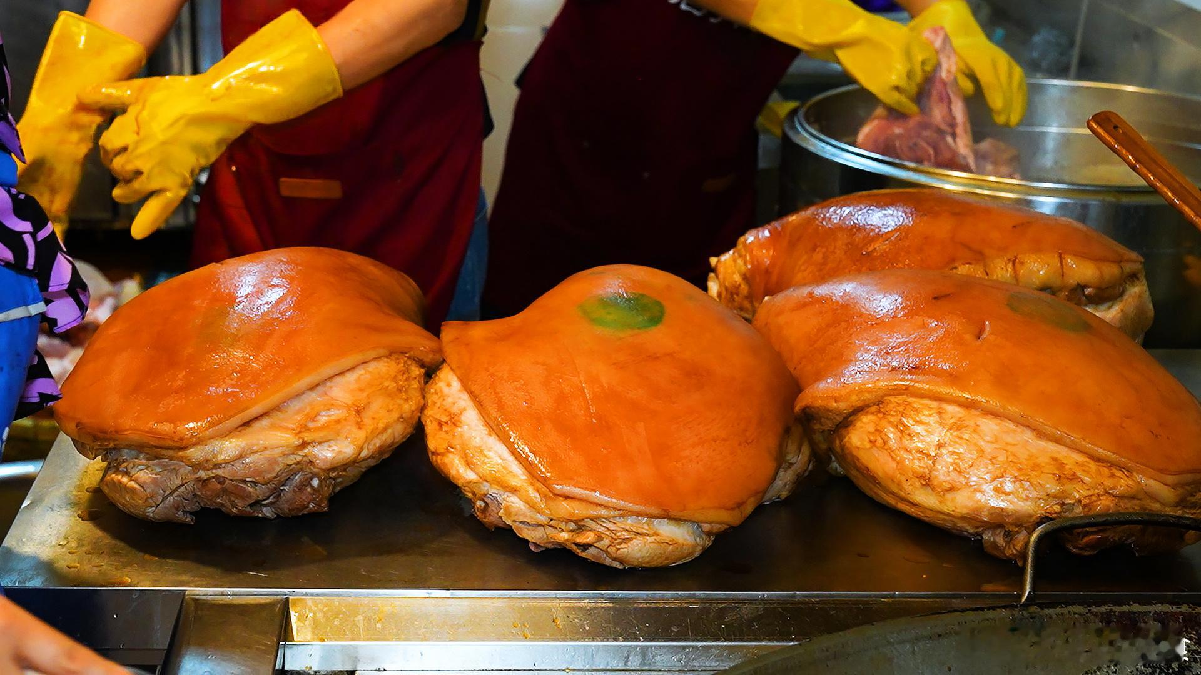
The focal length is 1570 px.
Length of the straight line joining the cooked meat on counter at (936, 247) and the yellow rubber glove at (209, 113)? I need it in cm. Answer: about 65.5 centimetres
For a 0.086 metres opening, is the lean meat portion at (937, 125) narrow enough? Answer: no
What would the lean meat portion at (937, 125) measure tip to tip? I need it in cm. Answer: about 16.7 centimetres
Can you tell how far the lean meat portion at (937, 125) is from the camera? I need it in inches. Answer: about 65.9 inches
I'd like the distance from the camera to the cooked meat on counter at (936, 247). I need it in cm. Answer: about 132.1 centimetres
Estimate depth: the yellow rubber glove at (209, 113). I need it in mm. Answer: about 1416 millimetres
